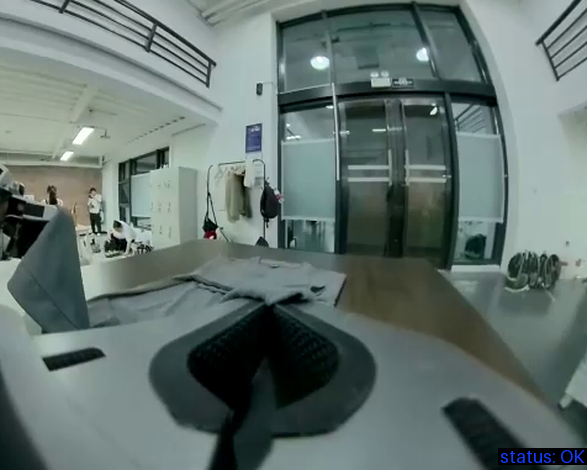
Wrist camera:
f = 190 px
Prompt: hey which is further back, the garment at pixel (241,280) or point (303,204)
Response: point (303,204)

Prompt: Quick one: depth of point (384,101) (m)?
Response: 2.1

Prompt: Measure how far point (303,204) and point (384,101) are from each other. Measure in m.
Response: 1.9

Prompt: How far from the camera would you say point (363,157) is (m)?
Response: 2.4

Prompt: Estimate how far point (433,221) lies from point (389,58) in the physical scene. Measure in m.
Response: 2.5

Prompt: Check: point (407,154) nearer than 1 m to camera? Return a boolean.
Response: False

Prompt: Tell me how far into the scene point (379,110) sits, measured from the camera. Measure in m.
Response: 2.2

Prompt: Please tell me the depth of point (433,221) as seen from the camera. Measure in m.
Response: 2.3

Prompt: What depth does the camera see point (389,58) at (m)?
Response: 2.0

